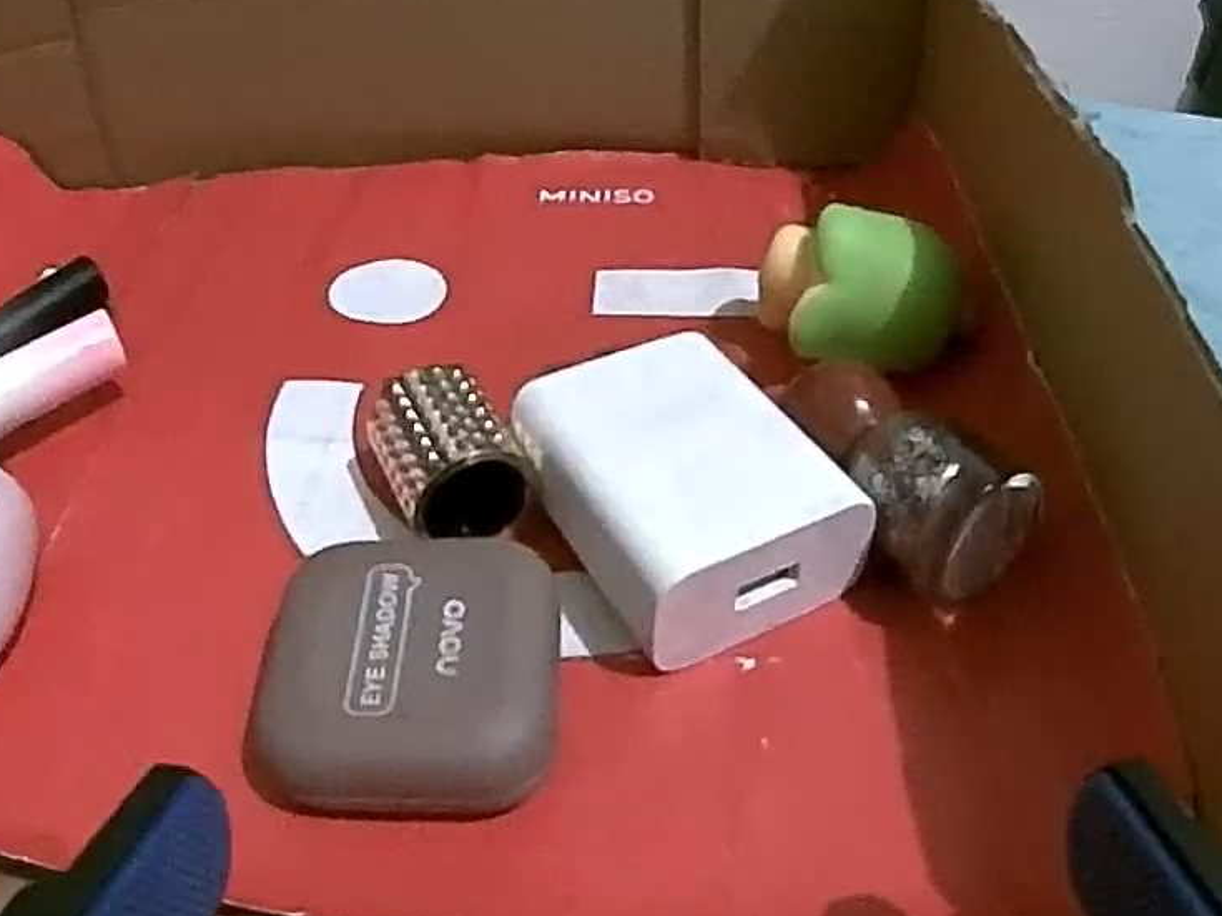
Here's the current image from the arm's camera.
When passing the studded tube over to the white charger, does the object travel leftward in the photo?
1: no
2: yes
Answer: 1
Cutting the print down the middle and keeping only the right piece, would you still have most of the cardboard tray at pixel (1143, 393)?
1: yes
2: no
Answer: 1
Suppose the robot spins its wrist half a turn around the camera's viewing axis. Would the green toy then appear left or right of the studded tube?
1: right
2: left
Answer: 2
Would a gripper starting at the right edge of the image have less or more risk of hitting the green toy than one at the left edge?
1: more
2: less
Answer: 1
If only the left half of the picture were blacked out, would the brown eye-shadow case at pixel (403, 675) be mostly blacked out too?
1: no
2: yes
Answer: 2
